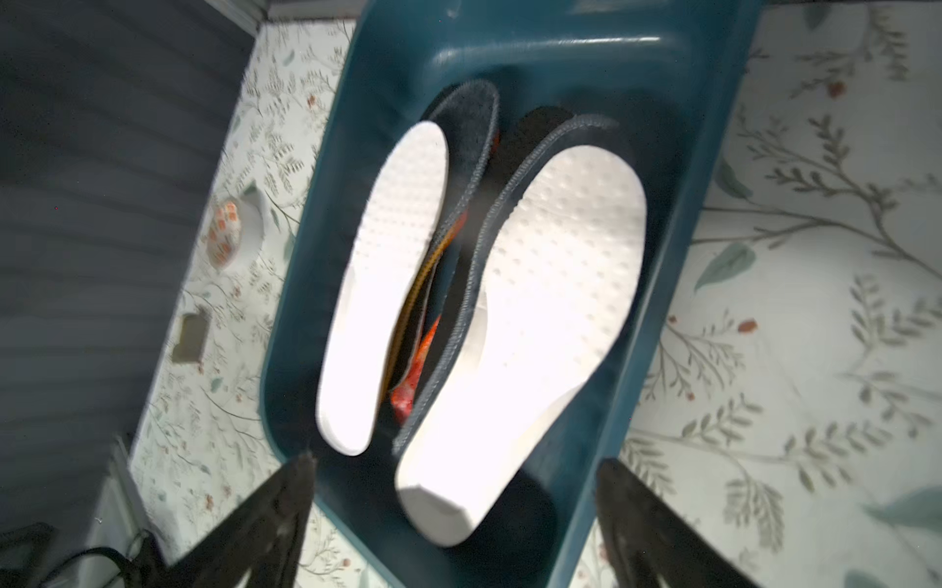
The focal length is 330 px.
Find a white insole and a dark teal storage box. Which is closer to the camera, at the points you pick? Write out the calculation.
White insole: at (404, 205), depth ≈ 23.6 cm
Dark teal storage box: at (645, 62), depth ≈ 20.1 cm
Compare the depths: 20.1 < 23.6
Closer: dark teal storage box
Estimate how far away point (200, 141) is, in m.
0.54
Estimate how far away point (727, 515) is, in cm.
16.6
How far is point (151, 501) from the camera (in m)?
0.49
